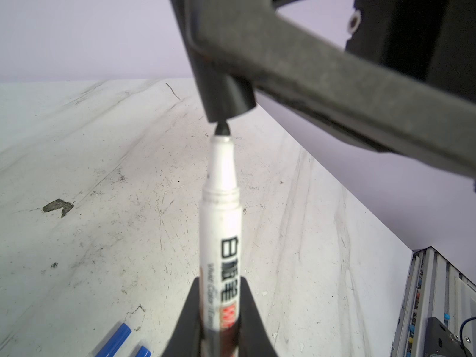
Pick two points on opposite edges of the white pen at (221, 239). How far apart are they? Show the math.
Actual size: about 1.2 cm
Opposite edges: (199, 239), (240, 239)
Size in pixels = 240 - 199 = 41 px
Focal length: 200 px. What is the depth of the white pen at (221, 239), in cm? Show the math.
Distance from the camera = focal length * actual size / size in pixels = 200 * 1.2 / 41 = 5.9 cm
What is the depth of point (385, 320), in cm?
34.0
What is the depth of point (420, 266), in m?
0.473
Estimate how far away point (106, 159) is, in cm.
33.8
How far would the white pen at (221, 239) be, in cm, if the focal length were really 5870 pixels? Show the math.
Distance from the camera = focal length * actual size / size in pixels = 5870 * 1.2 / 41 = 171.8 cm
